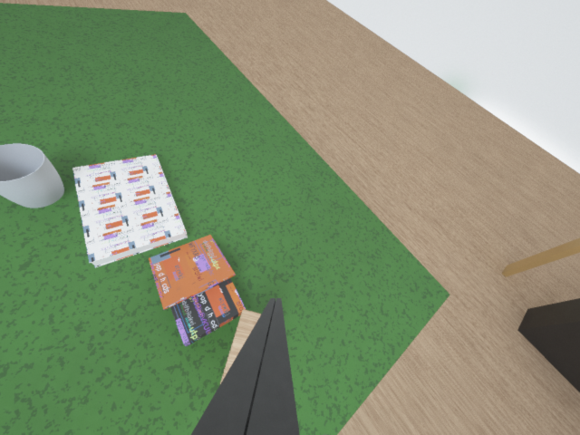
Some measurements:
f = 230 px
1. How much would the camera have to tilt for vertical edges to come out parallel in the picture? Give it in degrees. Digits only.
54
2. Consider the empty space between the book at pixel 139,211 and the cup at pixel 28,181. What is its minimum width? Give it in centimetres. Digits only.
2.1
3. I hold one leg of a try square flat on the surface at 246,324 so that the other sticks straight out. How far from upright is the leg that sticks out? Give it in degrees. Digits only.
0
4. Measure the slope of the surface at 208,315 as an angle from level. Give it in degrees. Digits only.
0
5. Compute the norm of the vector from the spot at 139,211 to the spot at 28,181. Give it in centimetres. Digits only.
16.8
